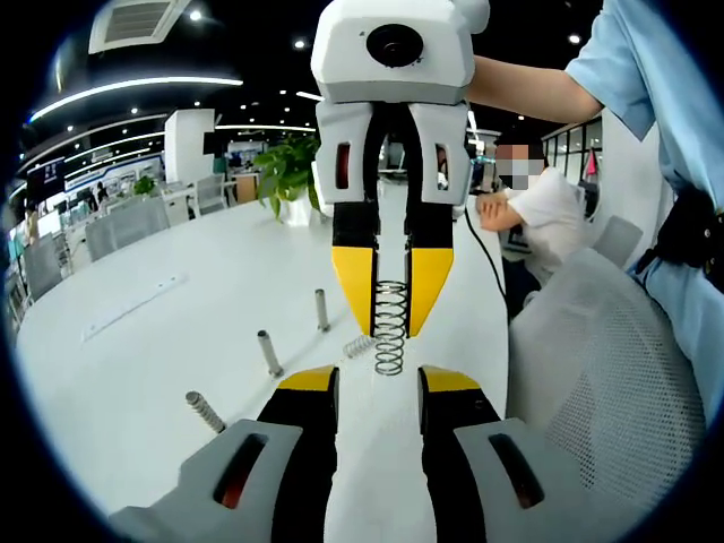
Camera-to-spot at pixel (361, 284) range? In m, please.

0.12

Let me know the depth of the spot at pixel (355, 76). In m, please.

0.09

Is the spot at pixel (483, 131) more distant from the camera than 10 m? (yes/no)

No

